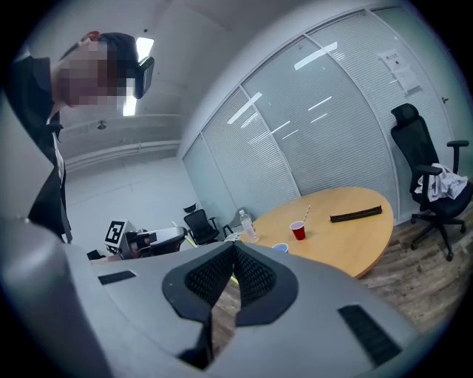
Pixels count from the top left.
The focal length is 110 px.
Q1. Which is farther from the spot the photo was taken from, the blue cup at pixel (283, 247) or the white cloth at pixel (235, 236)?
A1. the white cloth

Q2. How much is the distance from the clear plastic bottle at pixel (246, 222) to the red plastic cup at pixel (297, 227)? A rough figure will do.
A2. approx. 298 mm

